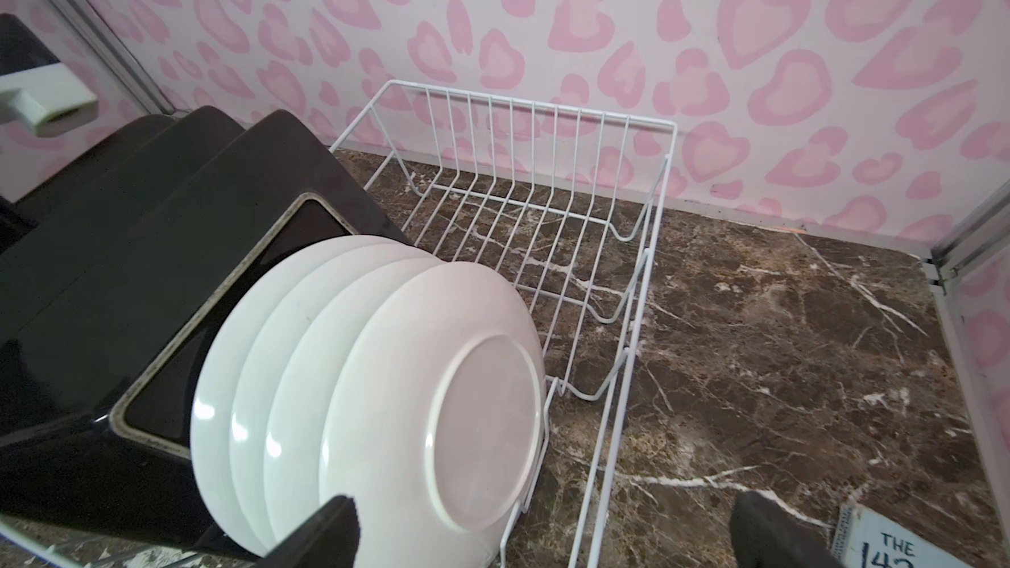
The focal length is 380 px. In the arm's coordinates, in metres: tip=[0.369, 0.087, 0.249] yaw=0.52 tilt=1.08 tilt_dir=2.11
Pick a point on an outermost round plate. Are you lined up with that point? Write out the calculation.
Outermost round plate: at (434, 419)
Spot straight below the gripper: (553, 560)
Error right in the image ≈ -0.058 m
Error up in the image ≈ 0.053 m
Image right, in the arm's axes = (cos(yaw), sin(yaw)) = (cos(0.52), sin(0.52)) = (0.868, 0.497)
Image up, in the arm's axes = (-sin(yaw), cos(yaw)) = (-0.497, 0.868)
Move = error right * image right + error up * image up = -0.058 * (0.868, 0.497) + 0.053 * (-0.497, 0.868) = (-0.077, 0.017) m
Target = tip + move = (0.369, 0.087) + (-0.077, 0.017) = (0.292, 0.104) m
Distance to move = sqrt((-0.077)^2 + 0.017^2) = 0.079 m
Lined up (within 0.02 m)? 0.079 >= 0.02, so no
